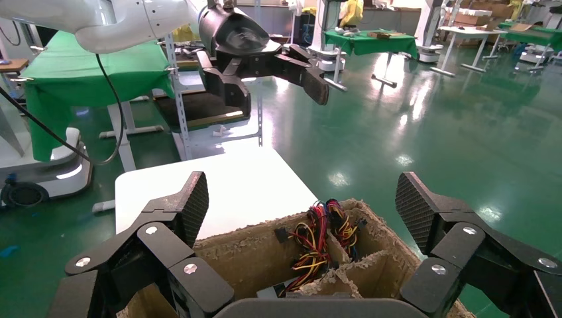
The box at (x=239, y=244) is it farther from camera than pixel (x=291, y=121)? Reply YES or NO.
NO.
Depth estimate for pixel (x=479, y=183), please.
2.23 metres.
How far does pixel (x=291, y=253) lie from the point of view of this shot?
0.48 metres.
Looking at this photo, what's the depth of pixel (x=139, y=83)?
1.34 metres.
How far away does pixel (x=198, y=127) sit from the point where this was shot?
1.81 metres.
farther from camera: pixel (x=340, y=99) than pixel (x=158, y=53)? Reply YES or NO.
YES.
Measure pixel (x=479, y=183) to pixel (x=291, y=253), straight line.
2.32 metres.
